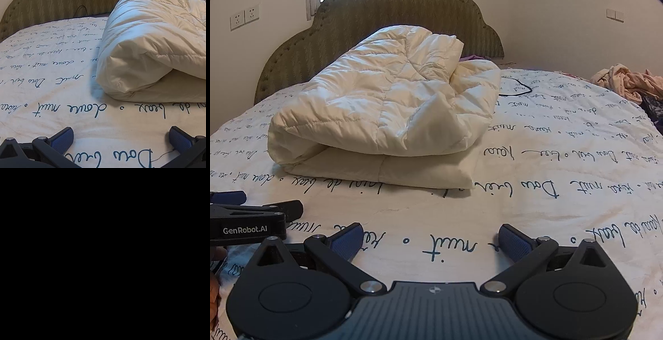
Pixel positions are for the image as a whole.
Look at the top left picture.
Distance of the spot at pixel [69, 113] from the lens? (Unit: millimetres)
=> 186 mm
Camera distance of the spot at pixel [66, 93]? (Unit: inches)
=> 8.6 in
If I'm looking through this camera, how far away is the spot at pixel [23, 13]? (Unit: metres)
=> 0.793 m
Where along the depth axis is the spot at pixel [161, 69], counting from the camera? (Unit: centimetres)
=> 16.3 cm
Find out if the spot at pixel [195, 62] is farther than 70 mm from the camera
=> yes
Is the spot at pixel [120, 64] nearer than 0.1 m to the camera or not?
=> no
